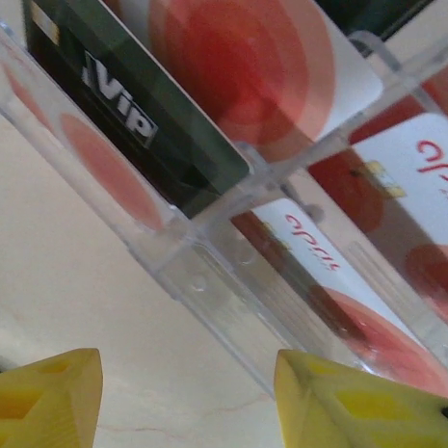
### Looking at the image, is the credit cards at (262, 66) situated on the gripper's left or right? Answer in a sentence.
Relative to the end effector, the credit cards at (262, 66) falls on the right.

### how far forward along the gripper's pointing direction is the credit cards at (262, 66) relative to the finger tips
Answer in a sentence.
The along-axis distance from the fingertips to the credit cards at (262, 66) works out to 1 inch.

### In the end effector frame, what up/down move lines me up with the credit cards at (262, 66)? Answer in a sentence.
The up/down move of the end effector in its own frame that lines it up with the credit cards at (262, 66) is 3 inches up.

